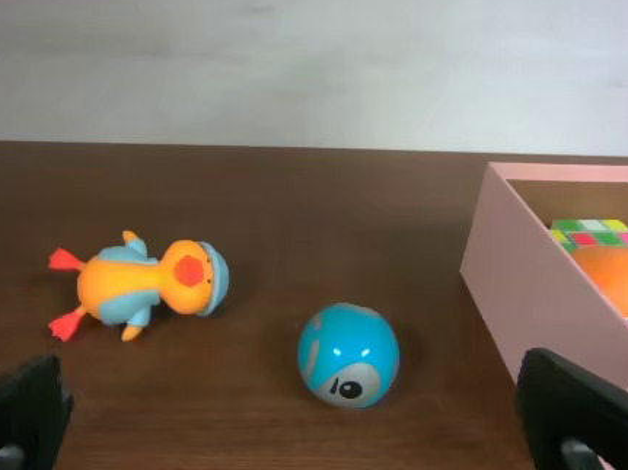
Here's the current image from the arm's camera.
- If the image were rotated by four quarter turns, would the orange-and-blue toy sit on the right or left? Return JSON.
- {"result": "left"}
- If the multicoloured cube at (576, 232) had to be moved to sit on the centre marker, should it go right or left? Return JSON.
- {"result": "left"}
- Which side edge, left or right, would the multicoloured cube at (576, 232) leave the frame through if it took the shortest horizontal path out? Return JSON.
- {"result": "right"}
